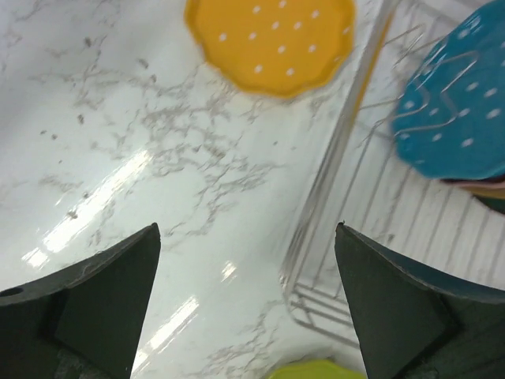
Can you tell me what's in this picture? Two black gripper fingers reach over a pale marbled surface with a yellow-orange plate at the top, a wire rack holding a blue dish on the right, and part of a green object at the bottom.
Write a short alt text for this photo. A robot gripper above a marbled countertop, with colourful dishes and a wire dish rack.
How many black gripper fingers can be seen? There are two black gripper fingers.
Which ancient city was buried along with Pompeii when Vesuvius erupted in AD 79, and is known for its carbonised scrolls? Herculaneum
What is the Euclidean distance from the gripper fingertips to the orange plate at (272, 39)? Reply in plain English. The Euclidean distance from the gripper fingertips to the orange plate at (272, 39) is 284 mm.
